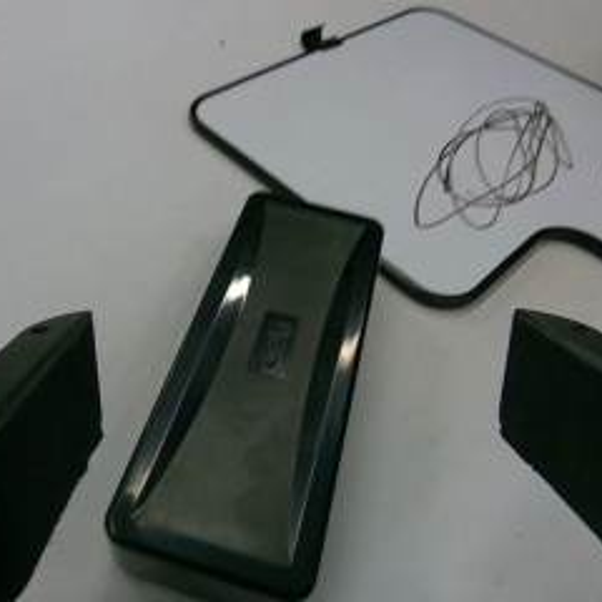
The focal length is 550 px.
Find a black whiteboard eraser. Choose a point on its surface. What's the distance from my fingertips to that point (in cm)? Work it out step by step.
Where the fingertips would meet: at (304, 337), depth: about 11.4 cm
Black whiteboard eraser: at (224, 497), depth: about 12.9 cm
Forward = object depth - fingertip depth = 12.9 - 11.4 = 1.5 cm
Right of the fingertips: about -1.8 cm
Down from the fingertips: about 3.9 cm
Straight-line distance = sqrt(forward^2 + right^2 + down^2) = sqrt(1.5^2 + (-1.8)^2 + 3.9^2) = 4.5 cm
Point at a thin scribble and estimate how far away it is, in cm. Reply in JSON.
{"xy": [510, 134], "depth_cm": 27.2}
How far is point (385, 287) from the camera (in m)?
0.208
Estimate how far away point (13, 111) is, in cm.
25.4
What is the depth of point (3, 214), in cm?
21.3
